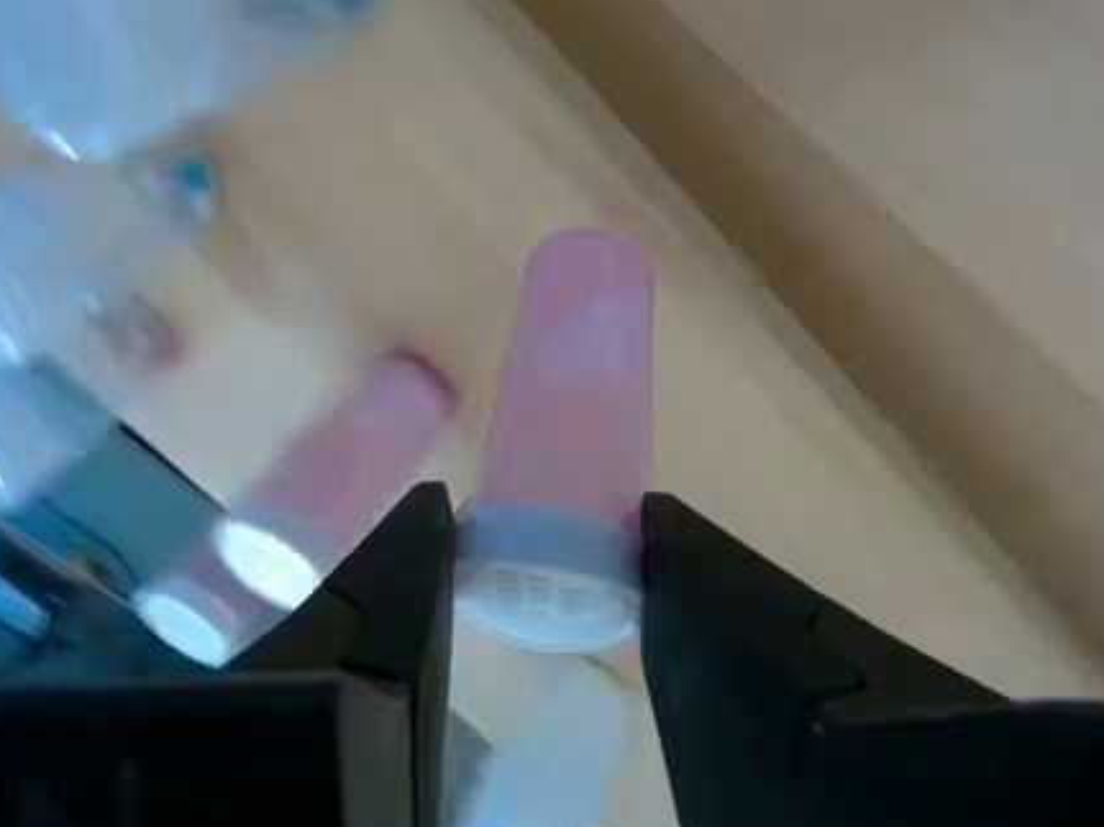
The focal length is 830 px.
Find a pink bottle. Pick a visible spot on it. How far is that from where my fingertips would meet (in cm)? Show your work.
Where the fingertips would meet: pixel (561, 531), depth ~ 11.0 cm
Pink bottle: pixel (559, 433), depth ~ 10.5 cm
Forward = object depth - fingertip depth = 10.5 - 11.0 = -0.5 cm
Right of the fingertips ~ -0.1 cm
Down from the fingertips ~ -1.3 cm
Total distance = sqrt(forward**2 + right**2 + down**2) = sqrt((-0.5)**2 + (-0.1)**2 + (-1.3)**2) = 1.4 cm
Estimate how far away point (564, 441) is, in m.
0.104
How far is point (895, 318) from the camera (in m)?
0.195
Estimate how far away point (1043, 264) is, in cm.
17.4
